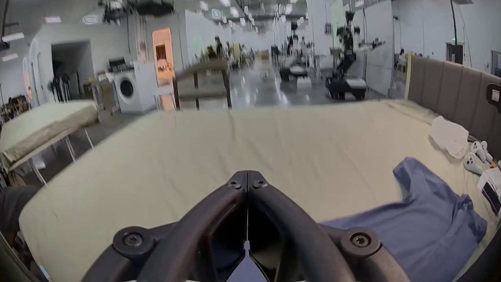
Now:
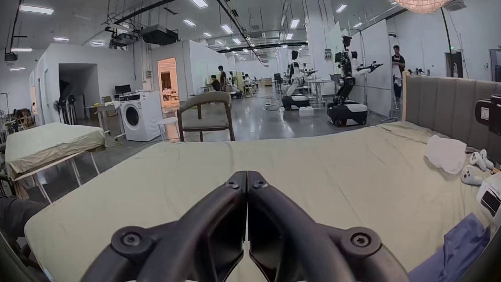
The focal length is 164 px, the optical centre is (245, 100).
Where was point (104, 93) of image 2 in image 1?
[98, 68]
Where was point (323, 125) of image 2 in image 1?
[320, 98]
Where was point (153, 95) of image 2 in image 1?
[148, 67]
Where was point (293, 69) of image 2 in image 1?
[292, 41]
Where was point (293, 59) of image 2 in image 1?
[293, 31]
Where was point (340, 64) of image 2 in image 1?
[341, 38]
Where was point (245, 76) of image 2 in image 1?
[242, 47]
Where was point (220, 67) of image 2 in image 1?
[217, 38]
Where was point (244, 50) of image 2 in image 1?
[242, 21]
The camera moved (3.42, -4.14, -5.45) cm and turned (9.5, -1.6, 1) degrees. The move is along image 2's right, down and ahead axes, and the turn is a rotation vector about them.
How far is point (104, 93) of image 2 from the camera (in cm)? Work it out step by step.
Match in image 1: (98, 68)
Lens distortion: too large to triangulate
Depth ≈ 518.5 cm
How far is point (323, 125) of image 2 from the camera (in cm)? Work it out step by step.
Match in image 1: (320, 98)
Lens distortion: too large to triangulate
Depth ≈ 261.7 cm
